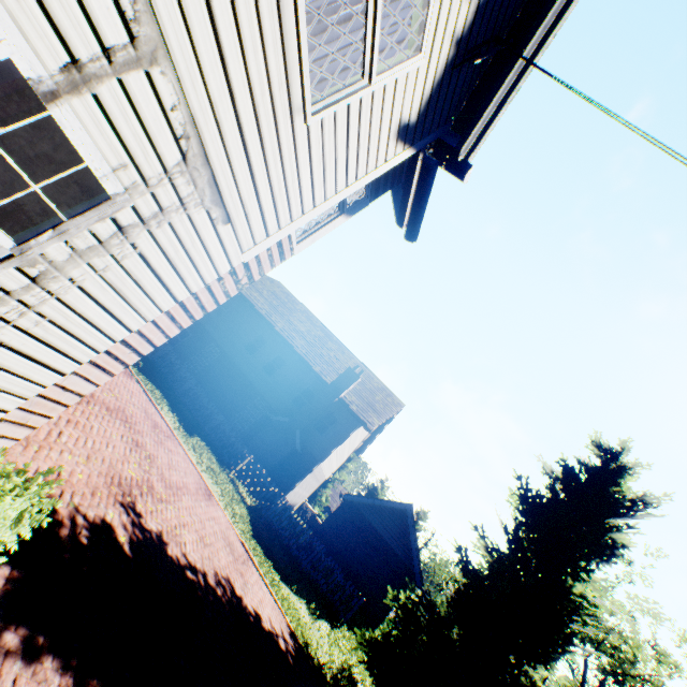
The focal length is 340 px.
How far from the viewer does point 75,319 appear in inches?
111

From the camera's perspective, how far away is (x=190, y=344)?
2295cm

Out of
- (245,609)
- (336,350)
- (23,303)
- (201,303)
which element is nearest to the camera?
(23,303)

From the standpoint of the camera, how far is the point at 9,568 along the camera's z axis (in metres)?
3.70

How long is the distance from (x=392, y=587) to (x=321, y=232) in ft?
60.8

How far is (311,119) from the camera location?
3043 mm

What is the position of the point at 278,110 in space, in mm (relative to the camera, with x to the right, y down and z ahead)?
(-531, -1910, 2811)

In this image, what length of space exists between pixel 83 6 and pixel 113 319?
215 cm

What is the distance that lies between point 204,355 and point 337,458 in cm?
1158

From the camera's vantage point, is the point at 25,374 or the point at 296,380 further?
the point at 296,380

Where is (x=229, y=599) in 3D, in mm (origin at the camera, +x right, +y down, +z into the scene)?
(-2694, 6032, 8094)

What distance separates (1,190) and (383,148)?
3552 millimetres

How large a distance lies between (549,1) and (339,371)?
21.2 meters

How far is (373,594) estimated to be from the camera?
1708 cm

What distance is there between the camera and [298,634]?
11250 millimetres

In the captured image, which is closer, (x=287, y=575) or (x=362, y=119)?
(x=362, y=119)

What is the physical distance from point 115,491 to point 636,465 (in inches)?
705

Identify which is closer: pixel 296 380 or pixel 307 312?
pixel 296 380

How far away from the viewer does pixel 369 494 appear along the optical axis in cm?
4294

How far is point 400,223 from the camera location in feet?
20.1

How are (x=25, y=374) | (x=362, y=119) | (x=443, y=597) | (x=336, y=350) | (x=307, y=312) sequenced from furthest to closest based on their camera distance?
(x=443, y=597), (x=307, y=312), (x=336, y=350), (x=362, y=119), (x=25, y=374)

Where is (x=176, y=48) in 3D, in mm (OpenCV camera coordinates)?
(-1007, -1778, 2072)

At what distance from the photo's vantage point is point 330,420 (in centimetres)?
2133
